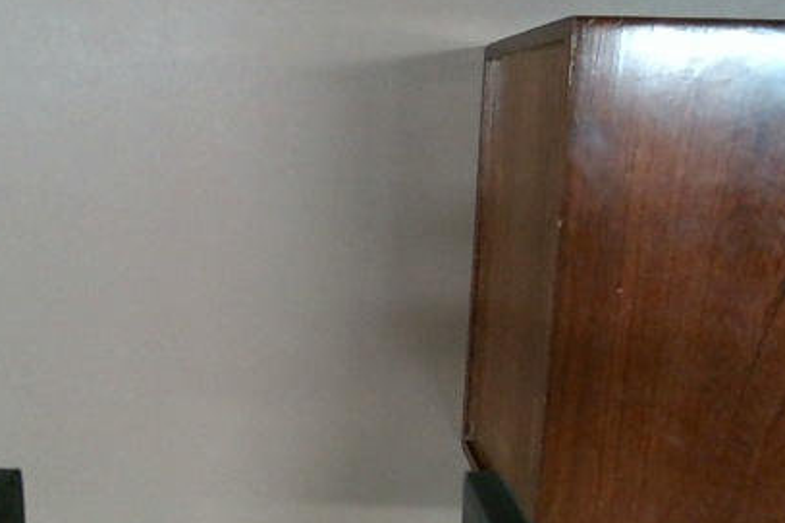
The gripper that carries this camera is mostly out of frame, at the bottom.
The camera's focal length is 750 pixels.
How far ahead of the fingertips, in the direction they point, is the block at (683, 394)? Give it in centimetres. 26.5 centimetres
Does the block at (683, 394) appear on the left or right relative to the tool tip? Right
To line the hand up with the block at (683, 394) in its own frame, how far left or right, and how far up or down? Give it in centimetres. Right by 24.0 centimetres, then down by 5.8 centimetres
